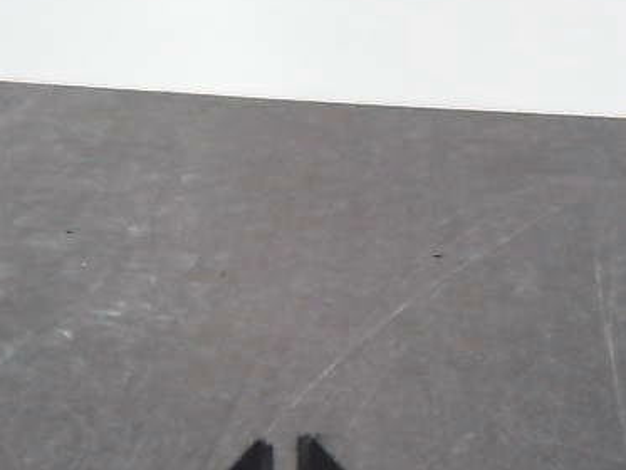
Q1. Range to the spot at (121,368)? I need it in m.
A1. about 0.346 m

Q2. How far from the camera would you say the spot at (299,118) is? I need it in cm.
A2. about 67.7 cm

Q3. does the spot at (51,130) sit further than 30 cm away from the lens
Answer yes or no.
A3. yes

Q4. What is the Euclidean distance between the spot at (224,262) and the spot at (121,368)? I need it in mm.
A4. about 111 mm

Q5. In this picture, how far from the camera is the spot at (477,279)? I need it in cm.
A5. about 44.3 cm

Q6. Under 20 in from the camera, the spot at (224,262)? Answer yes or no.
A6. yes

